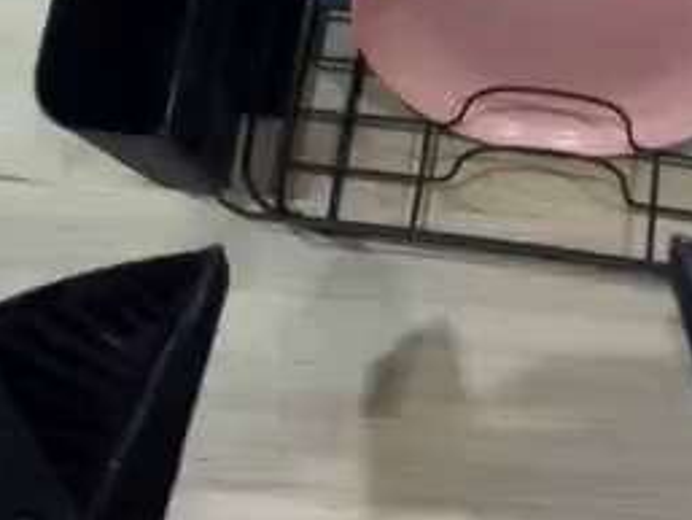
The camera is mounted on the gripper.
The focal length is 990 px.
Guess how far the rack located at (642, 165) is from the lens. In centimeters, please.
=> 46.5 cm
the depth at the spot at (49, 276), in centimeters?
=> 48.3 cm
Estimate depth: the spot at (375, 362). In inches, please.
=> 18.1 in
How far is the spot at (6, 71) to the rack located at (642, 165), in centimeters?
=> 31.9 cm
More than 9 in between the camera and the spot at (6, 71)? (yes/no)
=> yes
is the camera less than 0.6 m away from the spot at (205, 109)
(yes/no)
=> yes
